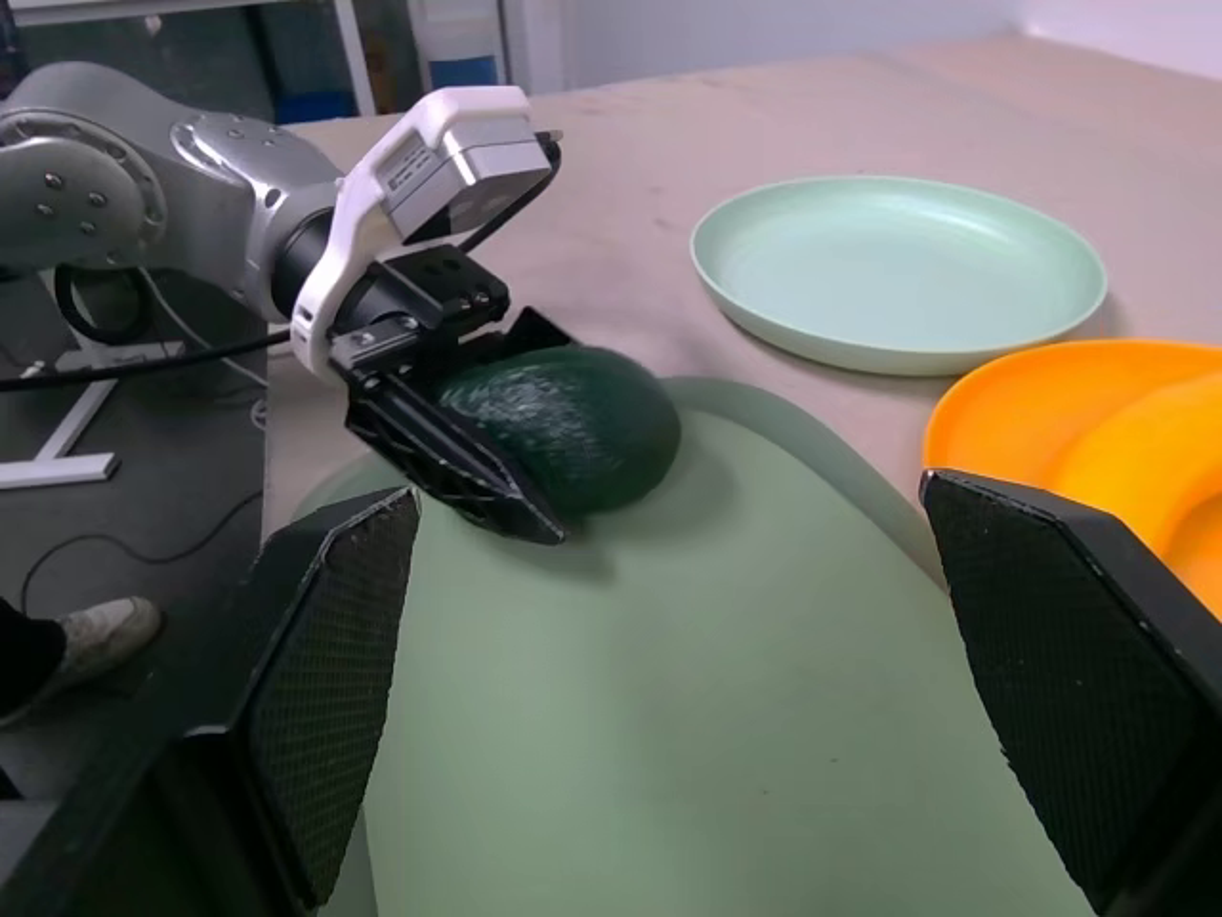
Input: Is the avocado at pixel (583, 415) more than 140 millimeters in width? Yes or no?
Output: No
